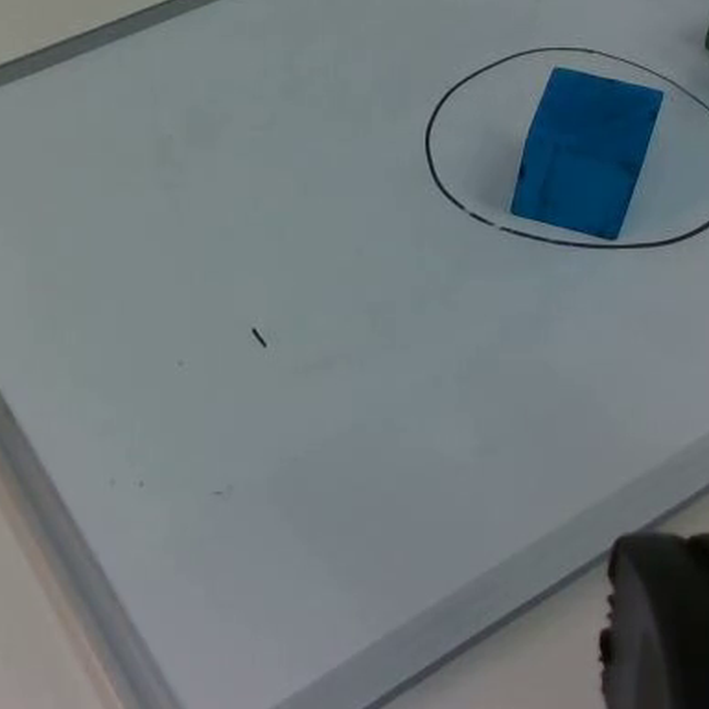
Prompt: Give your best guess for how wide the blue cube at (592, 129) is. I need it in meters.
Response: 0.048m

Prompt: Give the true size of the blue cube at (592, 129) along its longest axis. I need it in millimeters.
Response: 67mm

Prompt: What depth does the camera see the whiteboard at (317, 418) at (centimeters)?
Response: 45.6cm

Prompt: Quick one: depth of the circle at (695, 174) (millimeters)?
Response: 536mm

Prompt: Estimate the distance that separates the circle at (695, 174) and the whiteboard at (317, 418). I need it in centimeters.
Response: 22.7cm

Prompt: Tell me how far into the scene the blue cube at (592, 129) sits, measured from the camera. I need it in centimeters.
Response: 48.3cm

